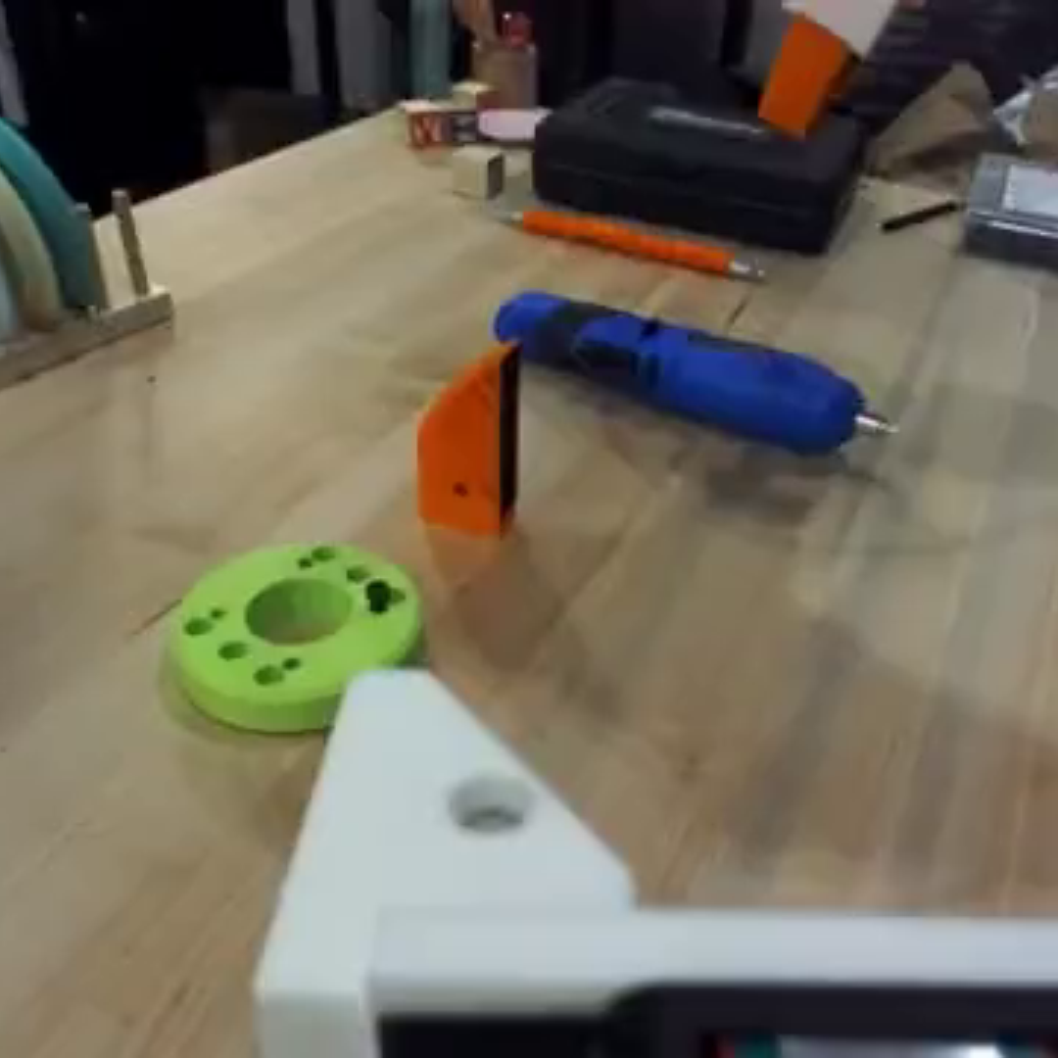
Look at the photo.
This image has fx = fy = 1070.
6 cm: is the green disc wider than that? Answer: yes
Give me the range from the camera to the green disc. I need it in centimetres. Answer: 41.1 cm
